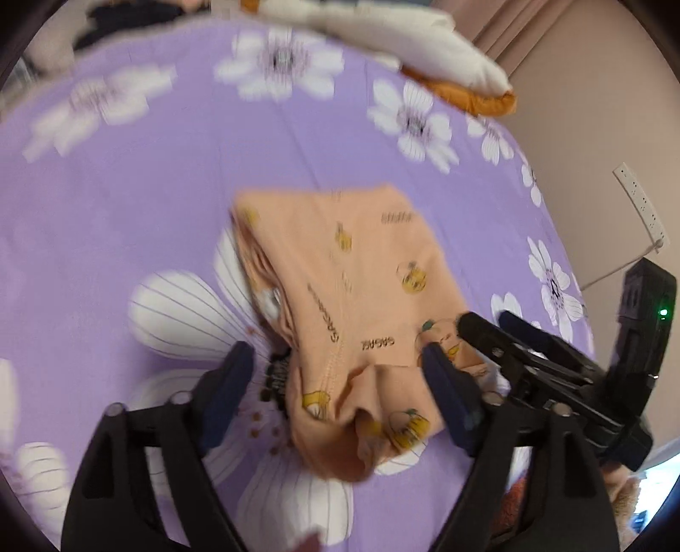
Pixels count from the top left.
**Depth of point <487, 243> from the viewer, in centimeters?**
36.2 cm

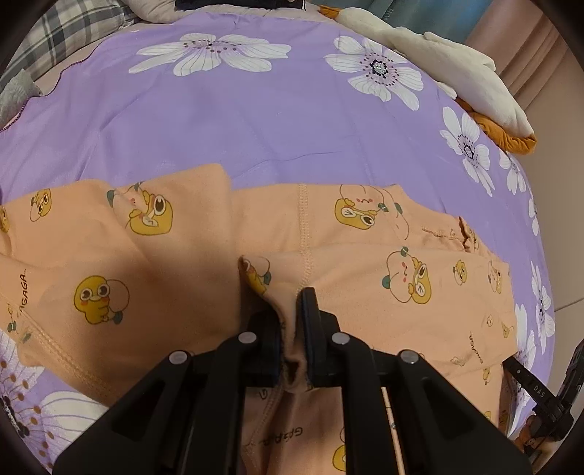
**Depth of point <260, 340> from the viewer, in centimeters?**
7.6 cm

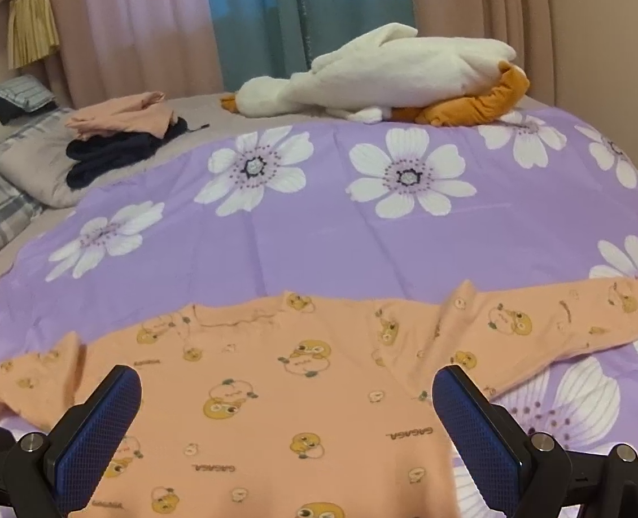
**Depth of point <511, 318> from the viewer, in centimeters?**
31.5 cm

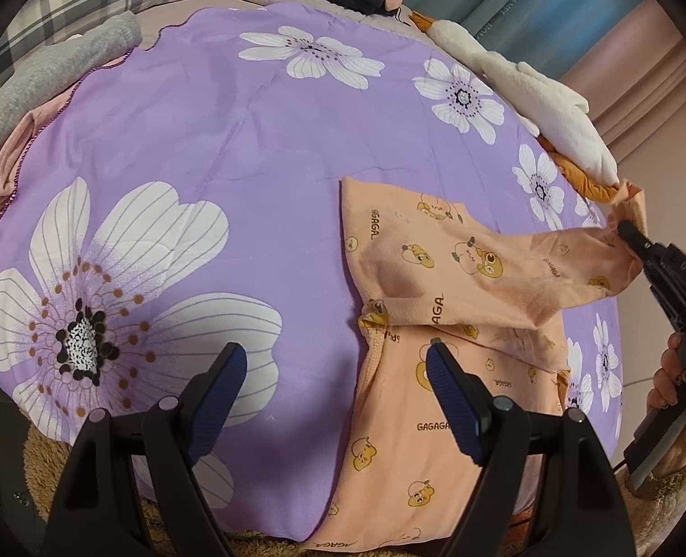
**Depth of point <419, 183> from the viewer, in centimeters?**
28.8 cm

